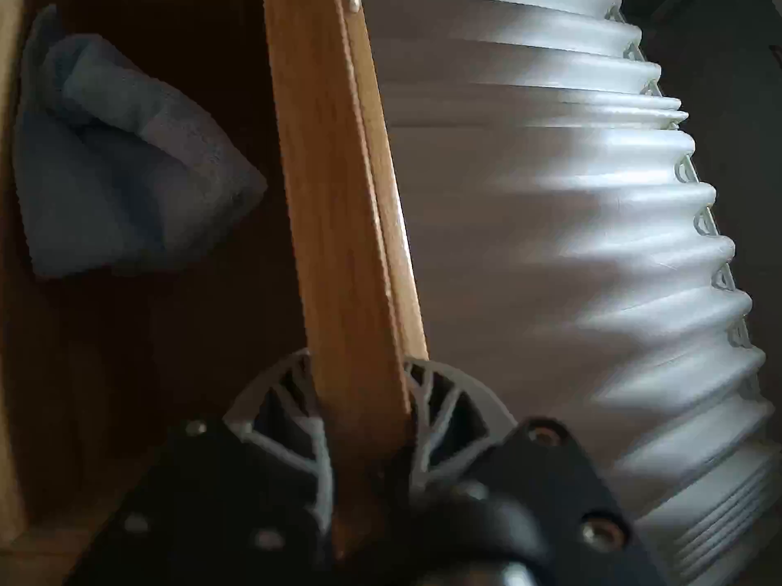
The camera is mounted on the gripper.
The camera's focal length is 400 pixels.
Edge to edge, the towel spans one hundred thirty-six millimetres.
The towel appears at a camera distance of two hundred thirty-one millimetres.
